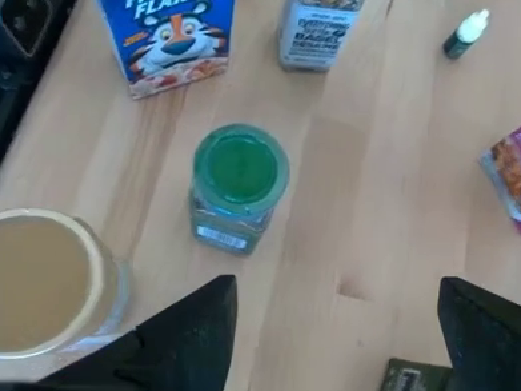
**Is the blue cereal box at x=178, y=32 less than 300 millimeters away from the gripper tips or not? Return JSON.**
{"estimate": true}

